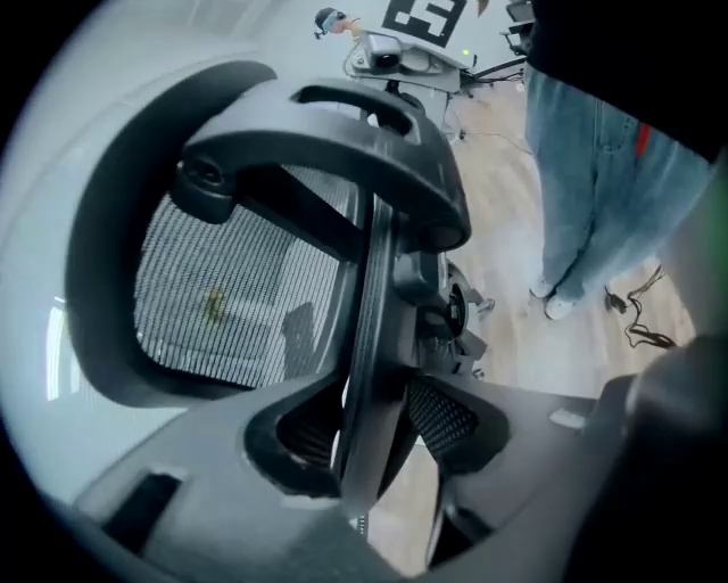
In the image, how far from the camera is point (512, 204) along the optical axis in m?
0.85

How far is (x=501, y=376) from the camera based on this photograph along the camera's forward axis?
2.316 ft

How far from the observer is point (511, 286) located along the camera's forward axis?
31.40 inches

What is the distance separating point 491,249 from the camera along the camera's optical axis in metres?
0.90

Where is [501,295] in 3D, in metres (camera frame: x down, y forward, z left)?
(0.034, 0.828, -0.758)

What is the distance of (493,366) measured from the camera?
0.75 metres

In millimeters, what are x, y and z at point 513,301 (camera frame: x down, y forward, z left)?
(65, 773, -803)

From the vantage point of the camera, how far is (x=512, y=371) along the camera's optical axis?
0.68m

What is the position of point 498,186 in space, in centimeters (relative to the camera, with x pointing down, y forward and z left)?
(-74.3, 94.2, -94.6)

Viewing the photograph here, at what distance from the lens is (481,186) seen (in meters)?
1.03

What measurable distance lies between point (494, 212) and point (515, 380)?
3.346 ft

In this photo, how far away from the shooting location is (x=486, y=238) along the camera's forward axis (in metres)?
0.94

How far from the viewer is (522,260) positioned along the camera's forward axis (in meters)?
0.75
